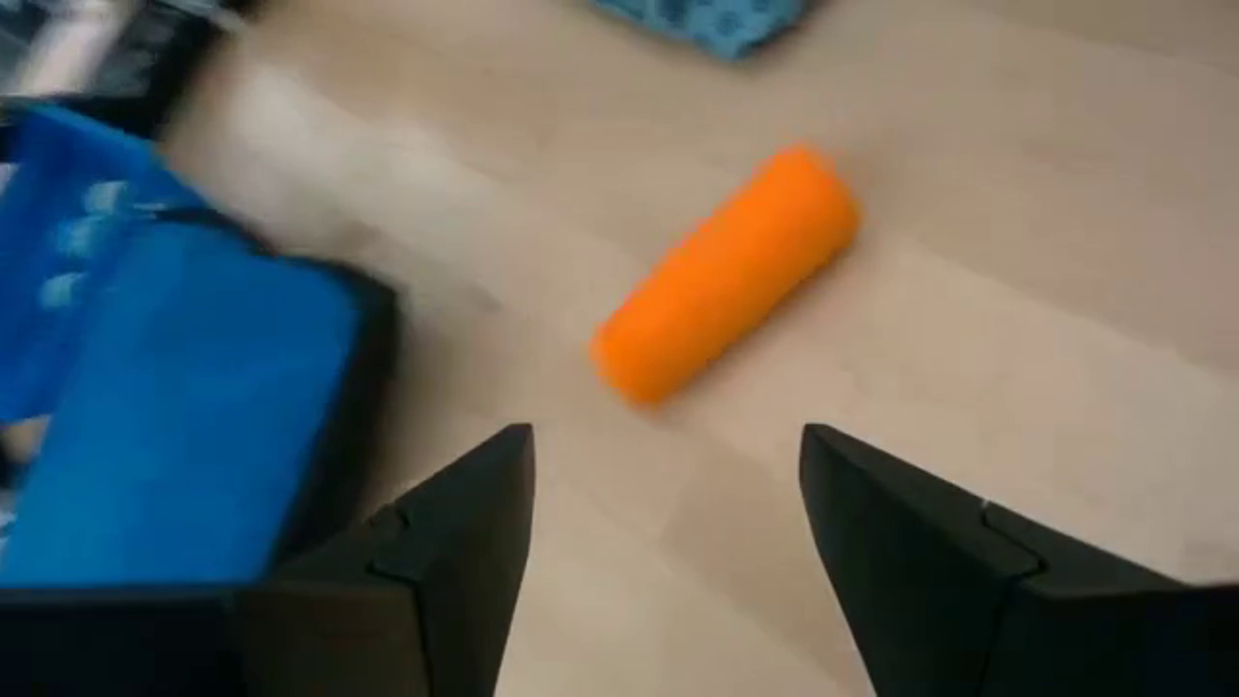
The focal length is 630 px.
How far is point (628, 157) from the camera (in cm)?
27.4
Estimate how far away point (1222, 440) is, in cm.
18.2
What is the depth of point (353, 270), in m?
0.256
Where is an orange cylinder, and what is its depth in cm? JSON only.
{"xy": [785, 223], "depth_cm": 20.7}
